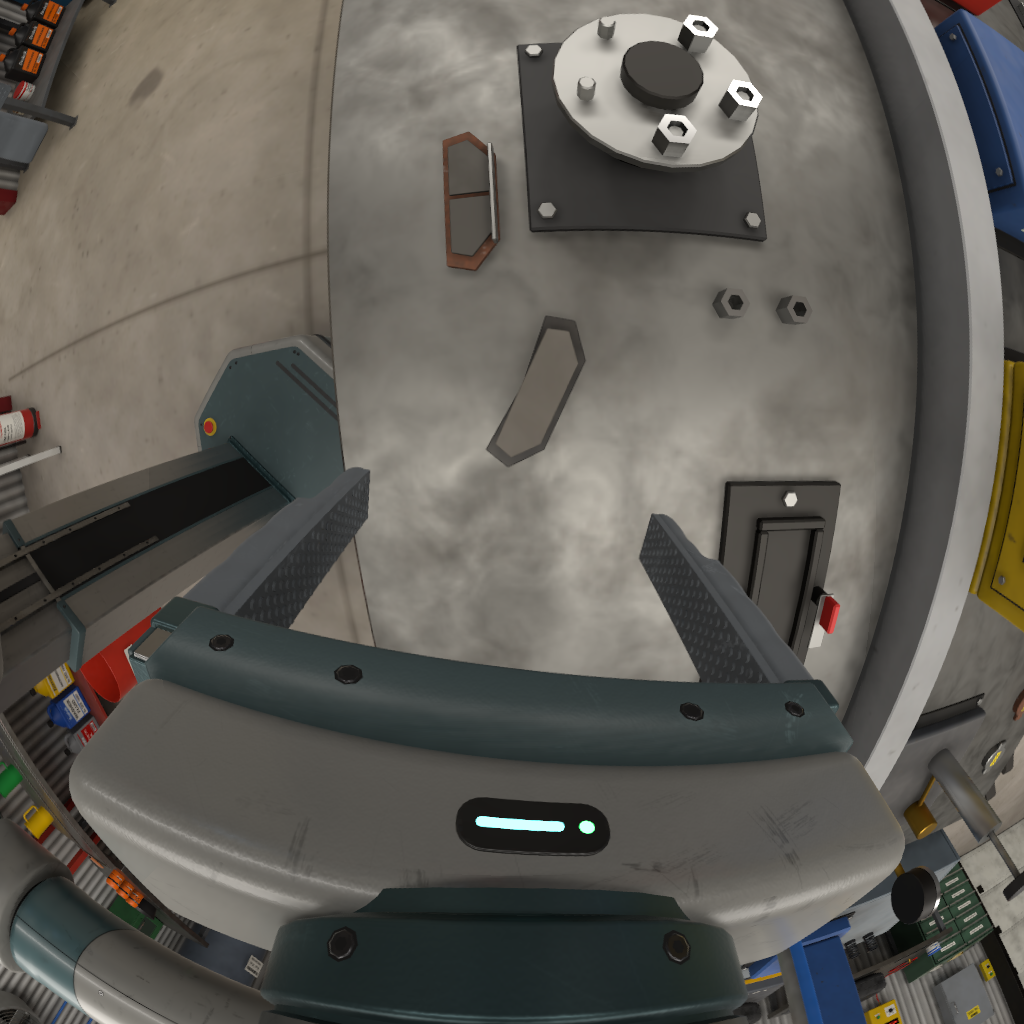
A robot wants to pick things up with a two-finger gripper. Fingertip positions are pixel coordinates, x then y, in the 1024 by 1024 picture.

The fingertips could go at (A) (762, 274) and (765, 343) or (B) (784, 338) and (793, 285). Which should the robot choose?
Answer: B

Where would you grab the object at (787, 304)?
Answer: [[782, 285], [796, 337]]

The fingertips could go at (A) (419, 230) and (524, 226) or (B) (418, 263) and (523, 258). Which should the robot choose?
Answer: A

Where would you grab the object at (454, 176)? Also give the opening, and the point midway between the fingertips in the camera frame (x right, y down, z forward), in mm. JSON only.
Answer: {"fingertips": [[427, 223], [516, 217]], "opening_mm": 73, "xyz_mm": [-33, -236, 322]}

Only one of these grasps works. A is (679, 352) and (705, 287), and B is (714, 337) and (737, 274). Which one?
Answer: B

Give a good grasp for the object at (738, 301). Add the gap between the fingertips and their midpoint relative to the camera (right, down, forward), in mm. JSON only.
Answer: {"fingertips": [[716, 279], [737, 330]], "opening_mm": 45, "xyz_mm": [175, -169, 323]}

